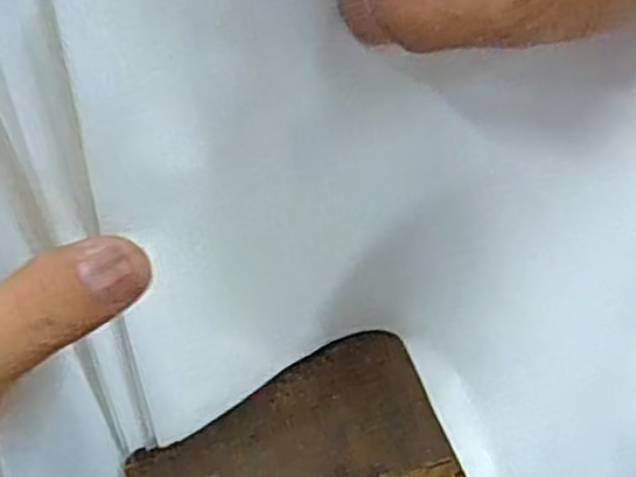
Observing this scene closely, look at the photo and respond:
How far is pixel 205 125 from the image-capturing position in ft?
0.761

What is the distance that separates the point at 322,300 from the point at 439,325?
47 mm

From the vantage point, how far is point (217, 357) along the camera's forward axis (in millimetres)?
289

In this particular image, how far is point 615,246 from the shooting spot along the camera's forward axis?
8.70 inches

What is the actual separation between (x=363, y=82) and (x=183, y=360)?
117 millimetres

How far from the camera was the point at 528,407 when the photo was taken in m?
0.258

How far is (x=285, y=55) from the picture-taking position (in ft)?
0.748

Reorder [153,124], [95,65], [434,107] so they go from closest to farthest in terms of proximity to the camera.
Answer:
1. [95,65]
2. [153,124]
3. [434,107]

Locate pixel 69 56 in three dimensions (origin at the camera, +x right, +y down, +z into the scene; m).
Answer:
(-0.059, -0.043, 0.195)

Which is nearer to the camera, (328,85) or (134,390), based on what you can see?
(328,85)

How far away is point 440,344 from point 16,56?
0.599 feet

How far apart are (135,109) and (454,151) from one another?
10.3 cm

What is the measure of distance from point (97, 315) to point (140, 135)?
52mm

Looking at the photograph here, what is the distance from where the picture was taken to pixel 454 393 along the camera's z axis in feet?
0.961

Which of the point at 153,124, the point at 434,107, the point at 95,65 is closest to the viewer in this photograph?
the point at 95,65

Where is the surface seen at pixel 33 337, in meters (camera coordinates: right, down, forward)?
(-0.068, 0.024, 0.194)

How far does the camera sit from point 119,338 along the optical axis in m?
0.255

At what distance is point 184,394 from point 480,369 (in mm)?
109

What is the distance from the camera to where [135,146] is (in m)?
0.222

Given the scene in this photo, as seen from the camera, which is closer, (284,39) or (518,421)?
(284,39)

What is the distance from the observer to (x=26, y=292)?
19.5cm

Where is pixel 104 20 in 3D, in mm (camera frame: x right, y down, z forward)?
(-51, -52, 196)

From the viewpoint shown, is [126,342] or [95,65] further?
[126,342]
